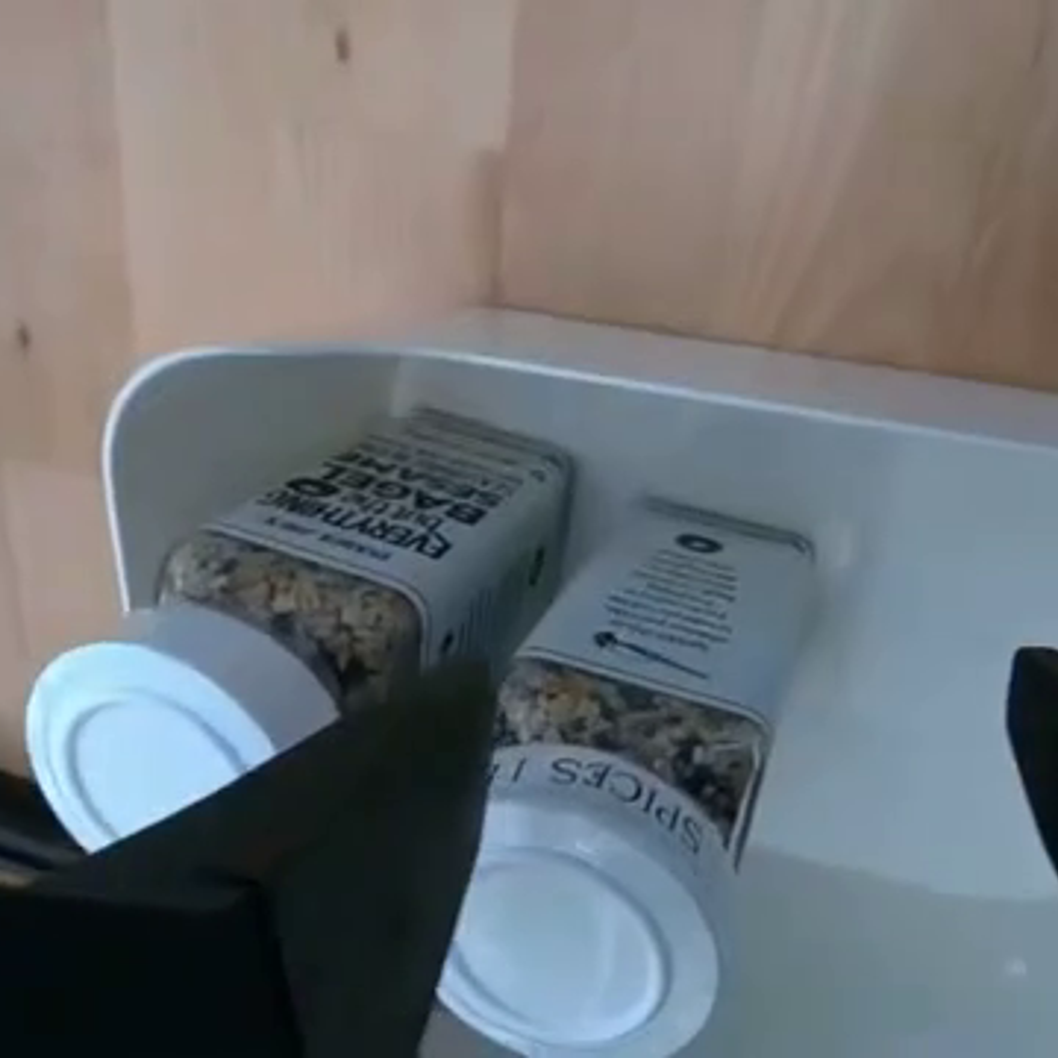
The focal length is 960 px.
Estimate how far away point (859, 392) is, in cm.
16.1
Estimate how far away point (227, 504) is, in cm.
15.9
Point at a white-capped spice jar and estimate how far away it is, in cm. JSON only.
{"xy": [374, 571], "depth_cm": 14.8}
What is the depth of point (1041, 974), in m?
0.211
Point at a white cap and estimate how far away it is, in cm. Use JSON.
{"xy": [171, 703], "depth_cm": 12.1}
